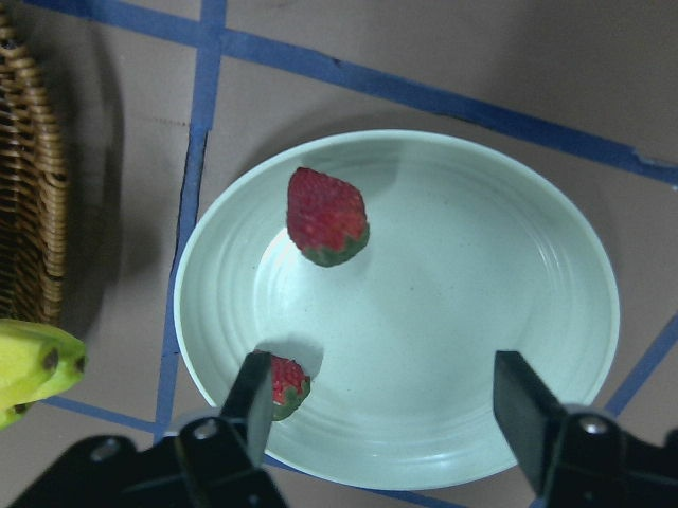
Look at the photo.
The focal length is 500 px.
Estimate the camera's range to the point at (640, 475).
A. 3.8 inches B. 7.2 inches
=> A
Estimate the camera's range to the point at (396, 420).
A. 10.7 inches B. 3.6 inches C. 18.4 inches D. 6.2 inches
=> A
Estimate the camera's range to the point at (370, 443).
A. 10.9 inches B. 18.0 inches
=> A
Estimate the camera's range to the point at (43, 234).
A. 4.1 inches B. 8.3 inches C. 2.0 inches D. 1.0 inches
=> B
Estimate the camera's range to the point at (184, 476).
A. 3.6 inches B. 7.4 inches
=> A
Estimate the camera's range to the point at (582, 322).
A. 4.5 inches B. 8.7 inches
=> B
